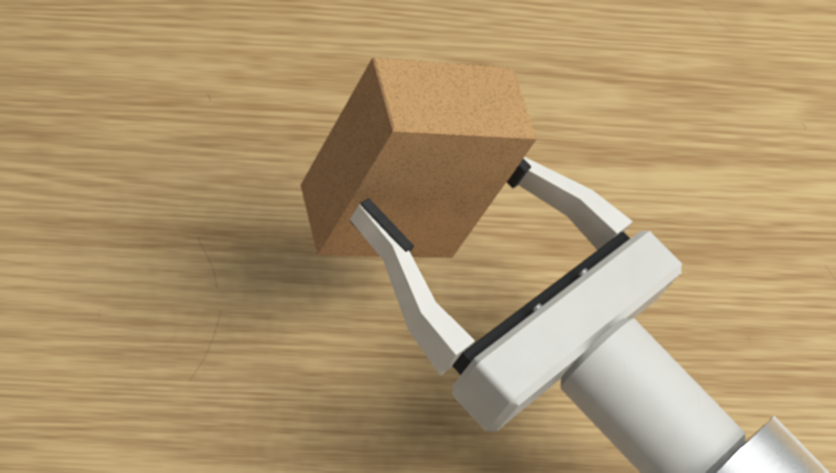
**Question:** Distance between the spot at x=690, y=27 and the box at pixel x=418, y=155 please
Answer in centimetres. Round it. Leave out the unit.
**Answer:** 30

**Question:** Distance between the spot at x=559, y=307 and the spot at x=676, y=388 please
Answer in centimetres. Round it. Leave out the unit.
**Answer:** 6

**Question:** Distance between the spot at x=294, y=421 and the spot at x=794, y=461 please
Answer in centimetres. Round it. Leave out the unit.
**Answer:** 24

**Question:** Distance between the spot at x=585, y=56 and the spot at x=526, y=337 please
Answer in centimetres. Round it. Leave out the unit.
**Answer:** 28

**Question:** If I'm looking through this camera, how far away is the box at pixel x=418, y=155? Answer in centimetres. Round it. Leave out the unit.
**Answer:** 73

**Question:** Between the spot at x=690, y=27 and the spot at x=526, y=337, which is nearer the lens?
**Answer:** spot at x=526, y=337

